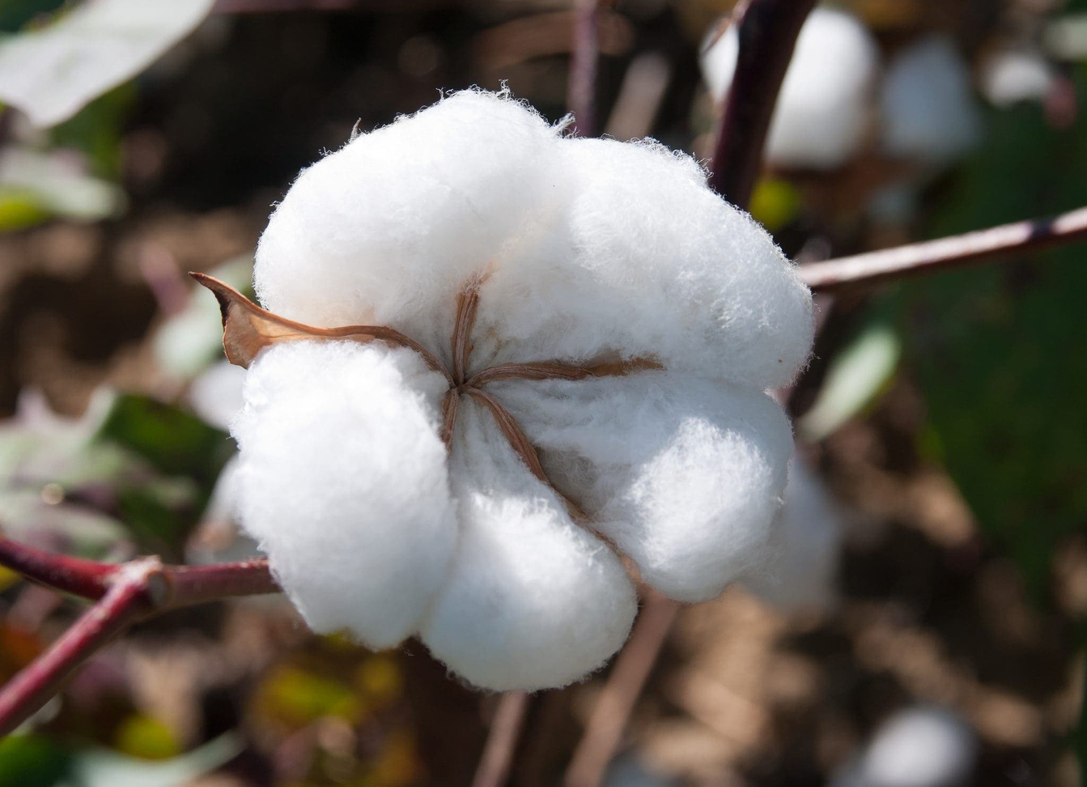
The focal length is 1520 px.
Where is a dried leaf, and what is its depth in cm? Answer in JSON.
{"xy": [278, 329], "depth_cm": 20.1}
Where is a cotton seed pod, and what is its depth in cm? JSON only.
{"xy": [509, 387], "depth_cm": 21.3}
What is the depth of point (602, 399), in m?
0.211
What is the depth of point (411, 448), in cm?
19.3
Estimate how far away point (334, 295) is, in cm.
20.2
